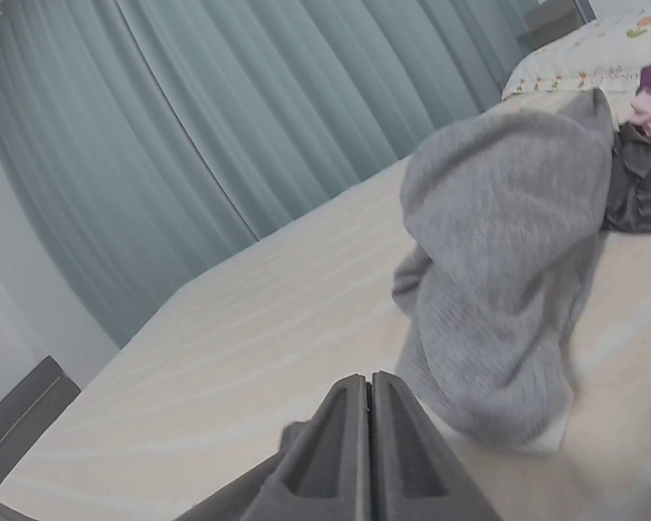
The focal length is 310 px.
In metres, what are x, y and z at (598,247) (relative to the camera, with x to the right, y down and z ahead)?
(0.207, -0.004, 0.180)

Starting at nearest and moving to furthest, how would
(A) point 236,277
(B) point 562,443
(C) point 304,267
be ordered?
1. (B) point 562,443
2. (C) point 304,267
3. (A) point 236,277

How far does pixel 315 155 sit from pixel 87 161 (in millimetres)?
1389

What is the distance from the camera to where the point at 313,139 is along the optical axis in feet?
4.178

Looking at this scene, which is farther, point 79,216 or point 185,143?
point 79,216

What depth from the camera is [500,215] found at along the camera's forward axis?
15.2cm

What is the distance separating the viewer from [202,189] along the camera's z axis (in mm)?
1467

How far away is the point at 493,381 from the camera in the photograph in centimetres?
11.8

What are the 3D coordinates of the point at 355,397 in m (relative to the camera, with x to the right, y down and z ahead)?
(0.008, 0.039, 0.083)

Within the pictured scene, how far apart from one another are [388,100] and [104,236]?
6.045 ft

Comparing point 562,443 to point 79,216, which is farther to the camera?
point 79,216

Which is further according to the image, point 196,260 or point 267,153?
point 196,260

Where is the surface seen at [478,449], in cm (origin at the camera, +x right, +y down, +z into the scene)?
(7.6, 10.1, 13.6)

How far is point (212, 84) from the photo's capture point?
48.34 inches

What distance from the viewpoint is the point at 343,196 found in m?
0.991

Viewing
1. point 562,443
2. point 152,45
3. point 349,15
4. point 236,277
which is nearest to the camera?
point 562,443

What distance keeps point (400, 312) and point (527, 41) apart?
4.646ft

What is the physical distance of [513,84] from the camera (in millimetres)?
760

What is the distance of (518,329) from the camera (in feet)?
0.387

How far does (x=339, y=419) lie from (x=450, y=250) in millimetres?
115

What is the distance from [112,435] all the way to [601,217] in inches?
26.00

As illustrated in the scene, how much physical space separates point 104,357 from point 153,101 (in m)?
1.882

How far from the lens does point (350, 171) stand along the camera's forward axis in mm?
1309
